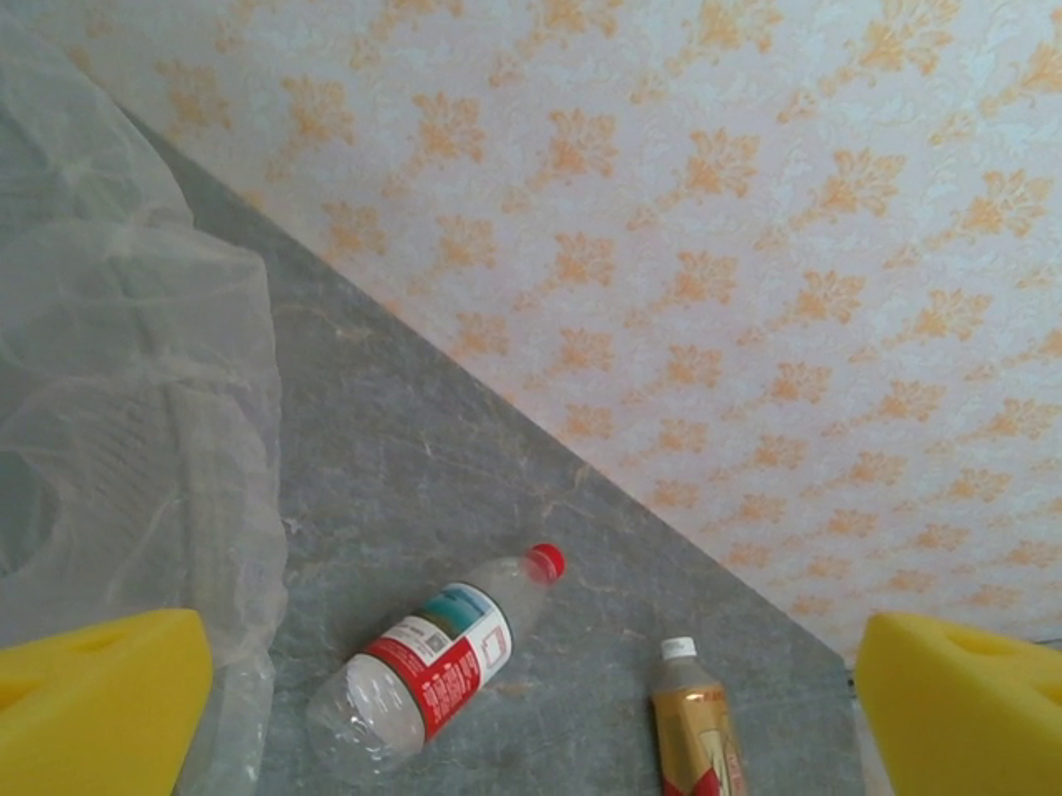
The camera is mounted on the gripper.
If a divider were set up midway between the white cap located at column 676, row 647 and the small bottle located at column 404, row 687, which compartment would the small bottle located at column 404, row 687 end up in, from the camera's view: right or left?
Answer: left
If x-coordinates increased from the right edge toward the left edge, would the white cap located at column 676, row 647 have a higher x-coordinate than the small bottle located at column 404, row 687?
Answer: no
Does the white cap located at column 676, row 647 fail to be nearer the lens than the small bottle located at column 404, row 687?
Answer: yes
